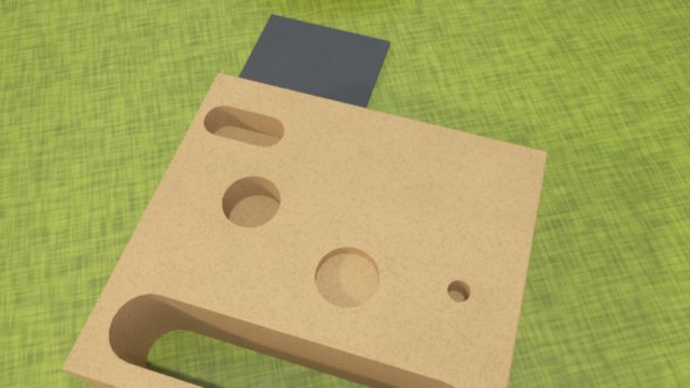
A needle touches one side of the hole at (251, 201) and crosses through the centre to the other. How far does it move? about 0.030 metres
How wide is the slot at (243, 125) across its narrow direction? about 0.021 metres
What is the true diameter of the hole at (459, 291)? about 0.011 metres
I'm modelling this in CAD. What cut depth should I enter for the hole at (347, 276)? about 0.008 metres
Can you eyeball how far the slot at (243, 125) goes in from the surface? about 0.020 metres
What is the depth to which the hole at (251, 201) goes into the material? about 0.021 metres
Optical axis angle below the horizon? about 61 degrees
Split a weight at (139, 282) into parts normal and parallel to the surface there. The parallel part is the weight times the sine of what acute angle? about 0 degrees
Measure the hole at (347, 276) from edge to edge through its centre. about 0.031 metres
